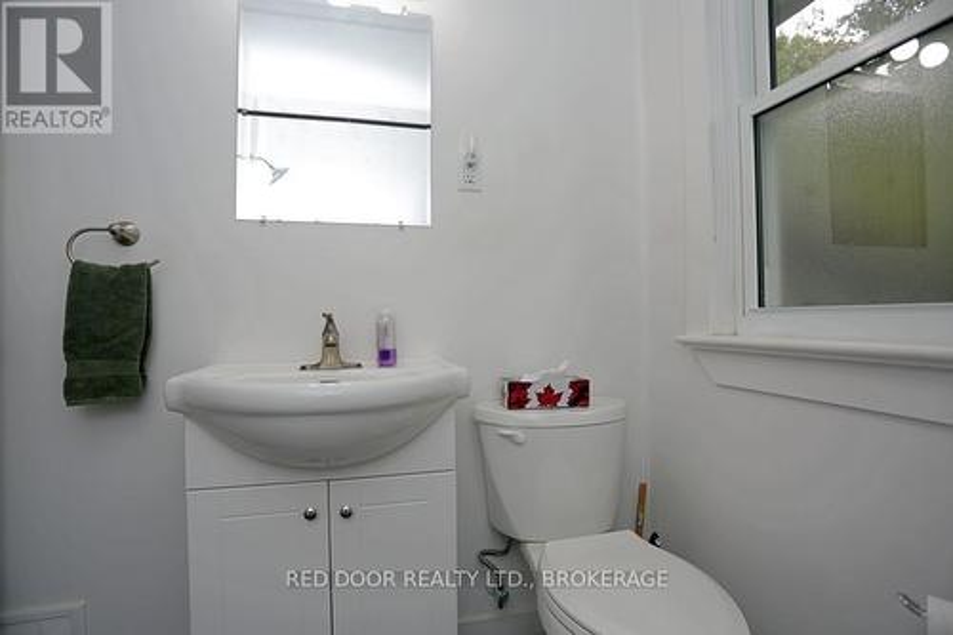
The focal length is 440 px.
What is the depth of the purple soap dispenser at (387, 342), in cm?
116.3
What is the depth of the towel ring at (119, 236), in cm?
108.4
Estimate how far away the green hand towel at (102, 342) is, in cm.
102.6
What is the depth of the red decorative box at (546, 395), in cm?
114.5
